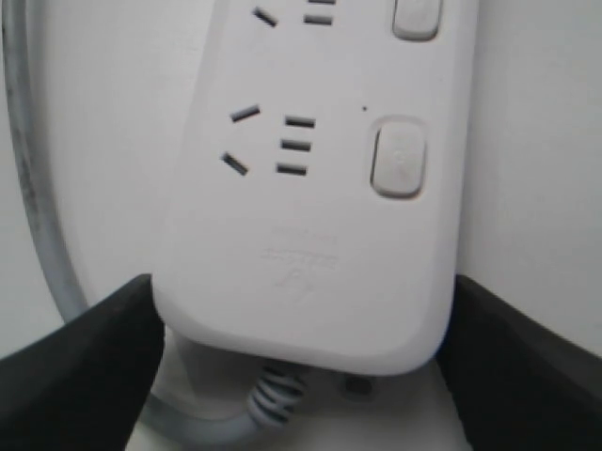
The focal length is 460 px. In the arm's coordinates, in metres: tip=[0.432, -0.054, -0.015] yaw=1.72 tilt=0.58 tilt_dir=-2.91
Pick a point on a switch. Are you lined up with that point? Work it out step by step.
Switch: at (398, 169)
Spot straight below the gripper: (305, 328)
Error right in the image ≈ 0.023 m
Error up in the image ≈ 0.036 m
Image right, in the arm's axes = (cos(yaw), sin(yaw)) = (cos(1.72), sin(1.72)) = (-0.149, 0.989)
Image up, in the arm's axes = (-sin(yaw), cos(yaw)) = (-0.989, -0.149)
Move = error right × image right + error up × image up = 0.023 × (-0.149, 0.989) + 0.036 × (-0.989, -0.149) = (-0.039, 0.017) m
Target = tip + move = (0.432, -0.054) + (-0.039, 0.017) = (0.393, -0.037) m
Length of the move = √((-0.039)² + 0.017²) = 0.043 m
Lined up (within 0.02 m)? 0.043 ≥ 0.02, so no
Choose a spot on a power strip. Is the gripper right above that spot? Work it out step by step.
Power strip: at (308, 253)
Spot straight below the gripper: (305, 328)
Error right in the image ≈ 0.002 m
Error up in the image ≈ 0.017 m
Image right, in the arm's axes = (cos(yaw), sin(yaw)) = (cos(1.72), sin(1.72)) = (-0.149, 0.989)
Image up, in the arm's axes = (-sin(yaw), cos(yaw)) = (-0.989, -0.149)
Move = error right × image right + error up × image up = 0.002 × (-0.149, 0.989) + 0.017 × (-0.989, -0.149) = (-0.017, -0.001) m
Target = tip + move = (0.432, -0.054) + (-0.017, -0.001) = (0.415, -0.055) m
Length of the move = √((-0.017)² + (-0.001)²) = 0.017 m
Lined up (within 0.02 m)? 0.017 < 0.02, so yes
